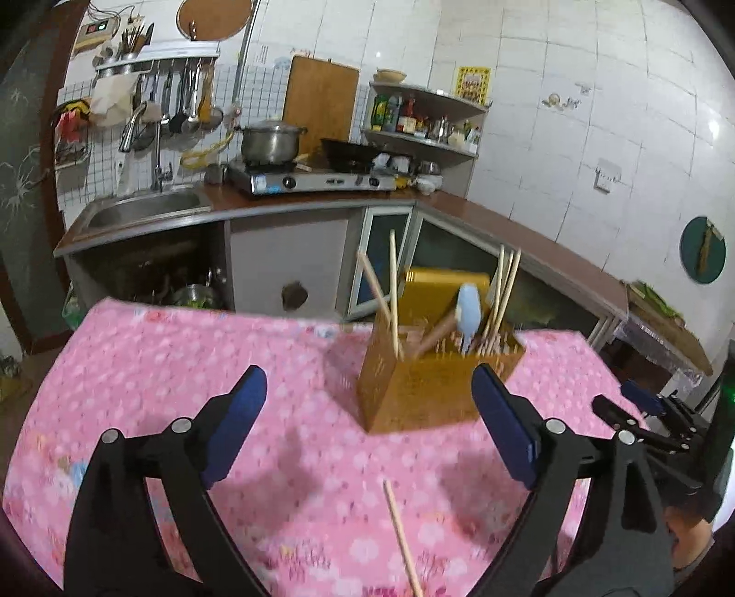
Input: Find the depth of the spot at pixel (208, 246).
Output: ~0.912m
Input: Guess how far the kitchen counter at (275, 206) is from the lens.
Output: ~0.896m
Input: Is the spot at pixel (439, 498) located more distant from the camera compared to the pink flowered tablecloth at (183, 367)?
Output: no
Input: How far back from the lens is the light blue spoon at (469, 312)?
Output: ~0.290m
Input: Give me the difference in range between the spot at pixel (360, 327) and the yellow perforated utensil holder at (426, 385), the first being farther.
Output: ~0.188m
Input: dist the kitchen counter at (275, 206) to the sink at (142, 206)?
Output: ~0.530m
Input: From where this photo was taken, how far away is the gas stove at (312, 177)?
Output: ~1.014m
